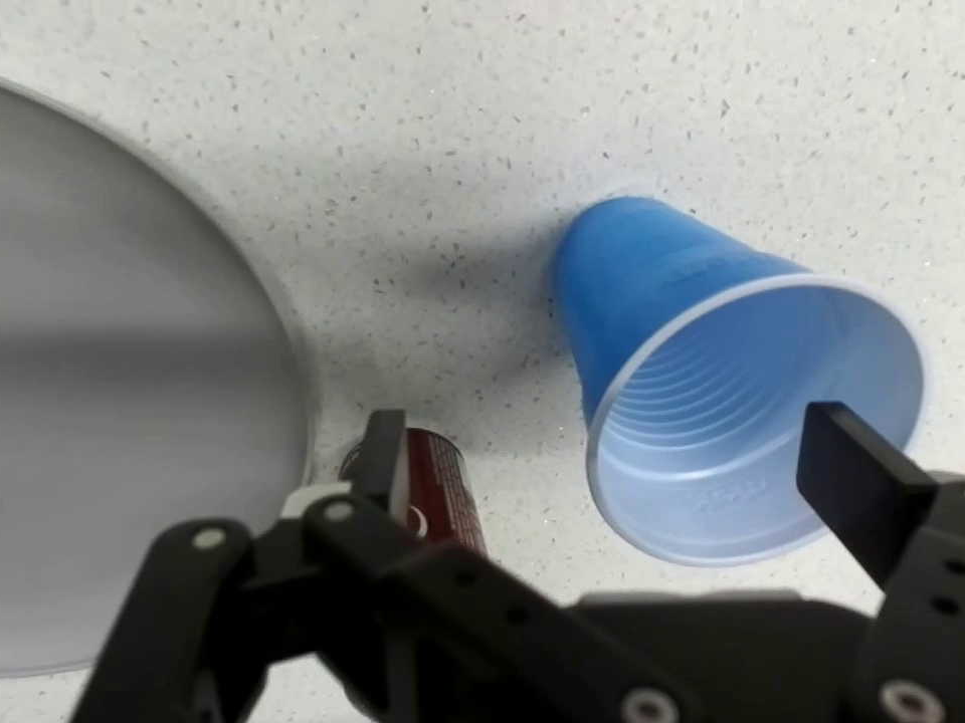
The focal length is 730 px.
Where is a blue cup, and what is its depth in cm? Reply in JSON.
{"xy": [721, 337], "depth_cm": 25.1}
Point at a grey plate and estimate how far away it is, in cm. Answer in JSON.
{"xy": [63, 393], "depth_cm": 28.2}
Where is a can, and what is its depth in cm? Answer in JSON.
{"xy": [443, 520], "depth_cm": 26.4}
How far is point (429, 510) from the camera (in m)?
0.27
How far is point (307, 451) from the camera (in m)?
0.30
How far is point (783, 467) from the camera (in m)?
0.23
